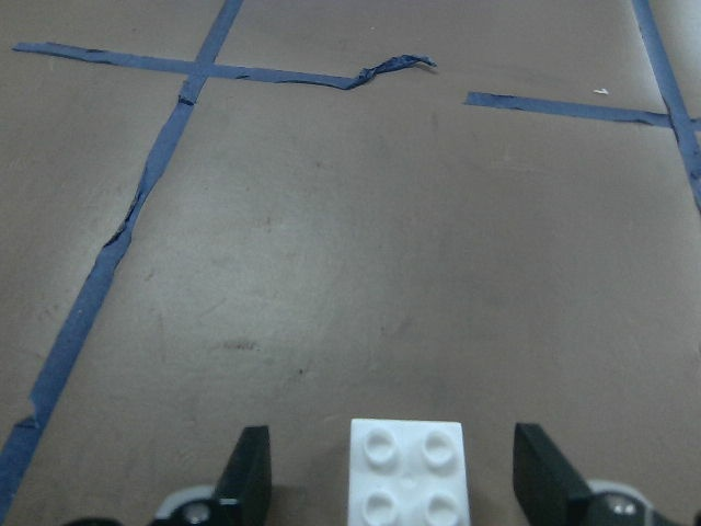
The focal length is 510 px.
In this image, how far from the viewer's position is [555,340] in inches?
7.14

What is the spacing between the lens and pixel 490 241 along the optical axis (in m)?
0.205

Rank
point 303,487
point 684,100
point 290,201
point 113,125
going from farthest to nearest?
1. point 684,100
2. point 113,125
3. point 290,201
4. point 303,487

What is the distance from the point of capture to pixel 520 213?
213mm

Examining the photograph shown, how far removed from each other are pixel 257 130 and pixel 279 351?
11.2cm

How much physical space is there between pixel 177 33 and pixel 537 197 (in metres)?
0.210

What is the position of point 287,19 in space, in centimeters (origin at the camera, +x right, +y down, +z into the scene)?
(-3.9, -13.7, 28.8)

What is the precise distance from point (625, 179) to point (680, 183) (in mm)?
25

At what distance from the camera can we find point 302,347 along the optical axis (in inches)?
6.98

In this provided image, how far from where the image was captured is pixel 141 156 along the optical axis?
0.741ft

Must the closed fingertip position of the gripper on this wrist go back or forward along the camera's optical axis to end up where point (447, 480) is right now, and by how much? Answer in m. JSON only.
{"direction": "back", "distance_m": 0.023}

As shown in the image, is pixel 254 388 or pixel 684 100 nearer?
pixel 254 388

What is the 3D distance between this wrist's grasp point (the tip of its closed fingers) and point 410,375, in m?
0.025

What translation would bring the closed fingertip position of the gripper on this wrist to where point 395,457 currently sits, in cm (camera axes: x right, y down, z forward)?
(0.0, -0.5, -2.0)

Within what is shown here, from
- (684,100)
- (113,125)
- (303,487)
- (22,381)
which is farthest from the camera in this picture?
(684,100)

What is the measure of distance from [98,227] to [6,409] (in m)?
0.074

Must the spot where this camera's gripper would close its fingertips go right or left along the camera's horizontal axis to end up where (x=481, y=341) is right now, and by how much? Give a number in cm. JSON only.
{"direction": "right", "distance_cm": 3.4}

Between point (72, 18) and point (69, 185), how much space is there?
0.428ft

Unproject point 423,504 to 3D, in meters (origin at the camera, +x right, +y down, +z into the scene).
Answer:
(0.017, 0.064, 0.133)

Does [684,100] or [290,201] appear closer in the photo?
[290,201]

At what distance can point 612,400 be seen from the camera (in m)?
0.170

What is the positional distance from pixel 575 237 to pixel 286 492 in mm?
155

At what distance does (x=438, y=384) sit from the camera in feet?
0.562

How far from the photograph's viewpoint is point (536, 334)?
182 millimetres

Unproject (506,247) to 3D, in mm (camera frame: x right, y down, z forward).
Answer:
(60, -5, 203)

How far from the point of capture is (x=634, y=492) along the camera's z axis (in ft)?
0.505

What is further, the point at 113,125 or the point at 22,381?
the point at 113,125
